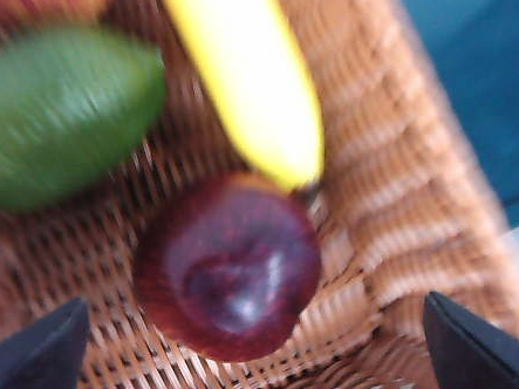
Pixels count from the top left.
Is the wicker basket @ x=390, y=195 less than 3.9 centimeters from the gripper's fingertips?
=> No.
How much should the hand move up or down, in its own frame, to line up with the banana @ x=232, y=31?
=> Up by 5.5 centimeters.
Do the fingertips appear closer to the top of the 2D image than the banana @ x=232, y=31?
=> No.
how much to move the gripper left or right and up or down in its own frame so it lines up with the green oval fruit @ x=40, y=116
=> Left by 6.9 centimeters, up by 3.2 centimeters.
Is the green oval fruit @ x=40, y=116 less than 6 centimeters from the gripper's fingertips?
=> No.
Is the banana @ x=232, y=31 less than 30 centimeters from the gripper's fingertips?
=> Yes.
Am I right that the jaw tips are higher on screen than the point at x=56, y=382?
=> Yes.
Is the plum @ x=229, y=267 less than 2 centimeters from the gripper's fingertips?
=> No.
